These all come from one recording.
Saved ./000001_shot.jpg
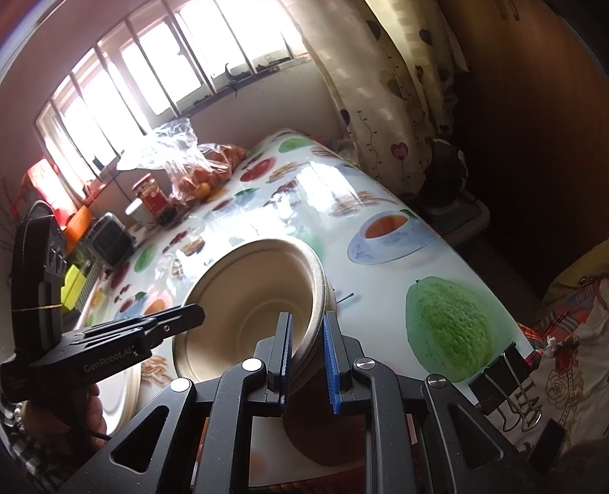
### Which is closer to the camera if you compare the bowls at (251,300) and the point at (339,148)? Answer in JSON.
{"answer": "bowls at (251,300)"}

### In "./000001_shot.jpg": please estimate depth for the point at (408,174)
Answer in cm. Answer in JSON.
{"answer_cm": 48.0}

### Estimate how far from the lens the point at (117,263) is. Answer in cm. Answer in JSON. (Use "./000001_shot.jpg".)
{"answer_cm": 49.1}

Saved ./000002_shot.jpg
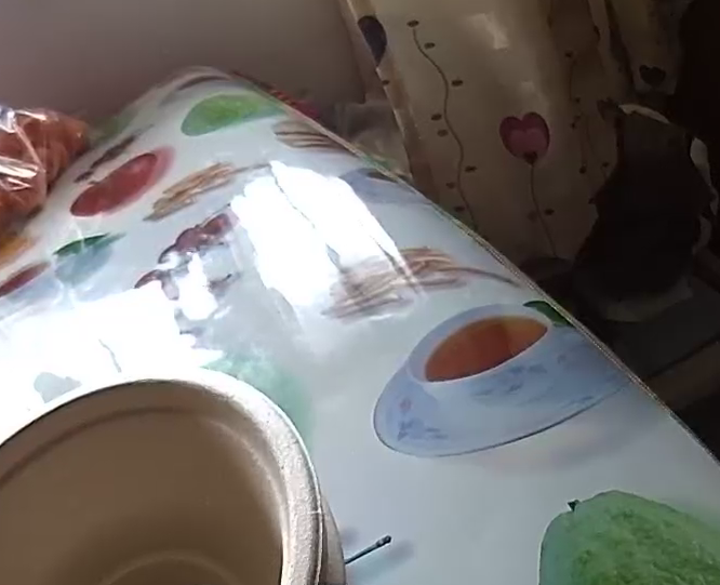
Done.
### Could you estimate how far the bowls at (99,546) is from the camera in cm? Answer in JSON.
{"answer_cm": 17.7}

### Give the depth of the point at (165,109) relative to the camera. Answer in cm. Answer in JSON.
{"answer_cm": 60.0}

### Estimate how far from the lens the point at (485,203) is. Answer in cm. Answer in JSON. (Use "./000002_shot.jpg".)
{"answer_cm": 56.2}

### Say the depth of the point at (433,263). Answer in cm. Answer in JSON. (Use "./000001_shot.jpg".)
{"answer_cm": 18.7}

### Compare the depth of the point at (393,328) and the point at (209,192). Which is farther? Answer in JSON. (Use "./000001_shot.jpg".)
{"answer": "point at (209,192)"}

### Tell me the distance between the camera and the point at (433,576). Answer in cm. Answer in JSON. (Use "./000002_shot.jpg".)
{"answer_cm": 17.8}

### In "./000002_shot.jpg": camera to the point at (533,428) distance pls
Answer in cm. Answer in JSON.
{"answer_cm": 21.3}

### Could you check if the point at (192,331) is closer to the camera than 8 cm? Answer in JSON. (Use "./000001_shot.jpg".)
{"answer": false}

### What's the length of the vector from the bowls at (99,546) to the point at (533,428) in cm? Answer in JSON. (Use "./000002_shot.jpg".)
{"answer_cm": 14.3}

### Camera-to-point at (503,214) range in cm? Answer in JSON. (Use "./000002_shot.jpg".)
{"answer_cm": 56.0}

